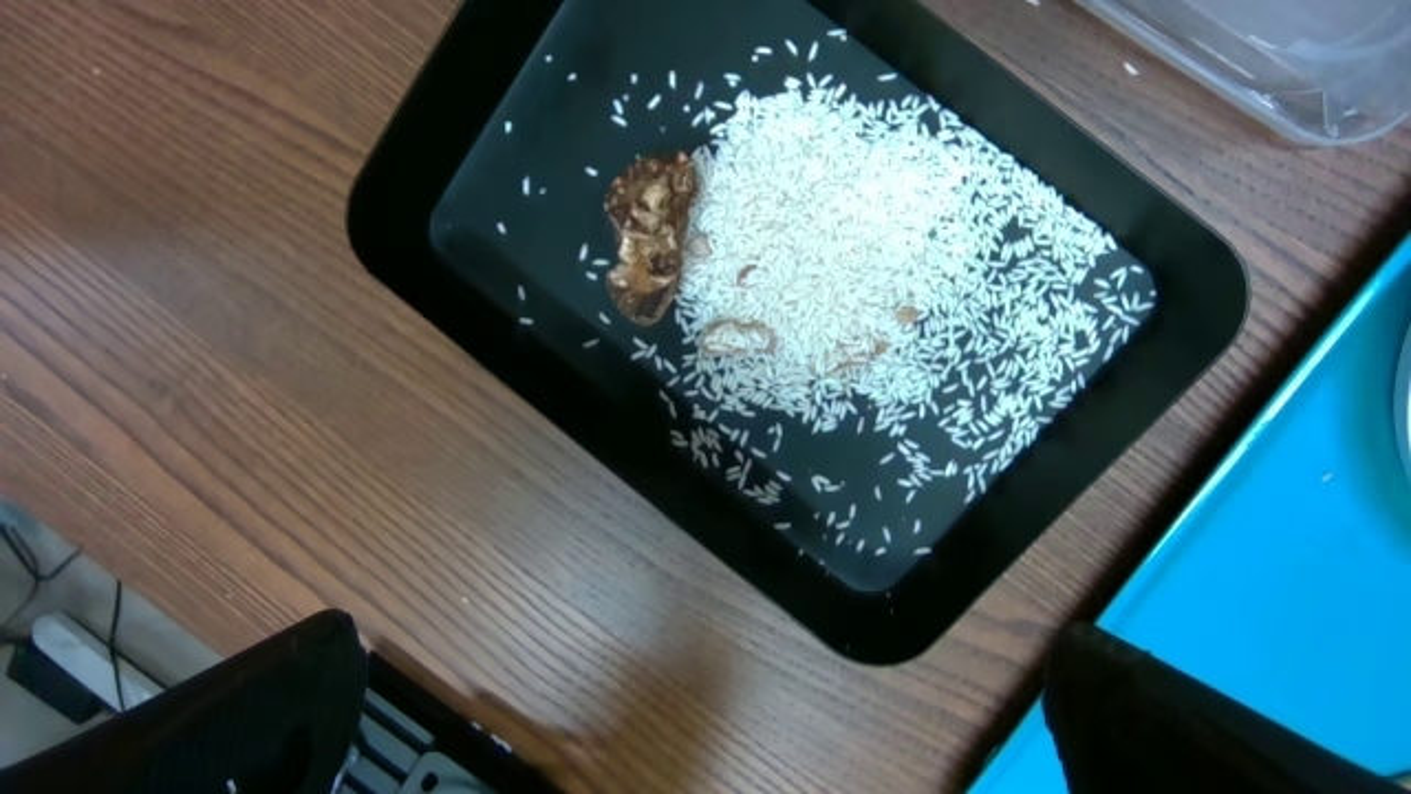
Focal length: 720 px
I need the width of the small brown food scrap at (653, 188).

Somewhere near 2.6 centimetres.

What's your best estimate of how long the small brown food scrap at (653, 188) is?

I'd say 5.8 centimetres.

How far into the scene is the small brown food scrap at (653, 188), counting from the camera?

About 25.4 centimetres.

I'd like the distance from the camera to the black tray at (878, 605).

The depth is 28.9 centimetres.

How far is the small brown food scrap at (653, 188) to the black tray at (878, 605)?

Somewhere around 18.4 centimetres.

